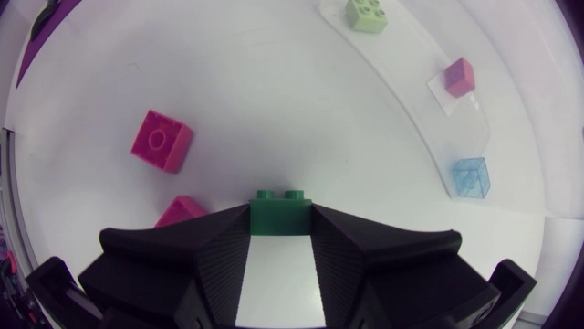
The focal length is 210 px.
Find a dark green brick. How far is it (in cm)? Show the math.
Pixel: (281, 210)
Opposite edges: (280, 197), (280, 235)
Size in pixels = 235 - 197 = 38 px
Real size: about 1.8 cm
Distance from the camera = focal length * real size / size in pixels = 210 * 1.8 / 38 = 9.9 cm
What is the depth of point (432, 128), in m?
0.153
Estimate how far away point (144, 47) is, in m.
0.147
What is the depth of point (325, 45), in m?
0.158
